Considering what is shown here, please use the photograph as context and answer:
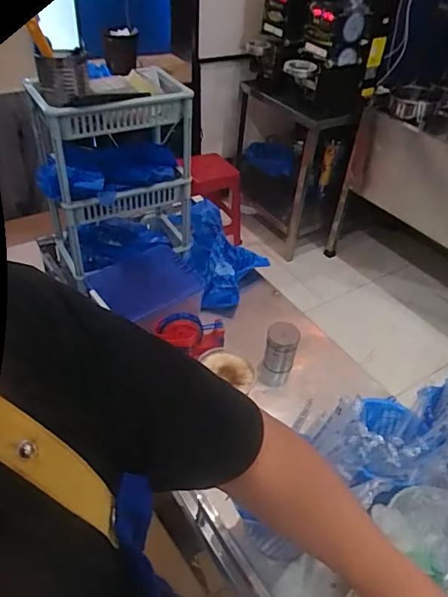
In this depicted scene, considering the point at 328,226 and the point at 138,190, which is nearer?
the point at 138,190

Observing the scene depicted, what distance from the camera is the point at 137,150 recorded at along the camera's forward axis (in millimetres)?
1080

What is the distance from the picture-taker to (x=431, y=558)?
58.3 cm

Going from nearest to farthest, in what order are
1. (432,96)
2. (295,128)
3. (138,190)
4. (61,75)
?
(61,75), (138,190), (432,96), (295,128)

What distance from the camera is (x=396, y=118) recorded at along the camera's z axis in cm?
208.3

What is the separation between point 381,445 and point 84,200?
0.75 m

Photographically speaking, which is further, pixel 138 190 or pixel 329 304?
pixel 329 304

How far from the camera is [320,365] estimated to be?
3.413ft

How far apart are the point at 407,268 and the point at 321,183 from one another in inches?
25.53

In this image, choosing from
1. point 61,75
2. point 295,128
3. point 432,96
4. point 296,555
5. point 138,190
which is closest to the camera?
point 296,555

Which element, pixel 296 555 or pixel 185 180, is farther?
pixel 185 180

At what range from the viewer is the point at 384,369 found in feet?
6.92

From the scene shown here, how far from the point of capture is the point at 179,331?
1.02 metres

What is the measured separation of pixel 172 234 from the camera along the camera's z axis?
1.30m

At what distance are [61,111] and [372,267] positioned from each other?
6.490 feet

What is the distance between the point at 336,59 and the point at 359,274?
3.358 ft

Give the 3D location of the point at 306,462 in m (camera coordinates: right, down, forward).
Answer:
(0.080, 0.159, 0.460)

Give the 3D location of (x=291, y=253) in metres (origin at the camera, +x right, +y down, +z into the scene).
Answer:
(0.373, -0.248, 2.615)

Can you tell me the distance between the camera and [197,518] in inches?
30.26

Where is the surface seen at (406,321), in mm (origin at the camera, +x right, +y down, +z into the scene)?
(847, 107, 2191)

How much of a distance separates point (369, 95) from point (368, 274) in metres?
0.89

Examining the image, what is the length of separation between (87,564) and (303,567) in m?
0.56

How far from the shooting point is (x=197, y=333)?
101.9 centimetres
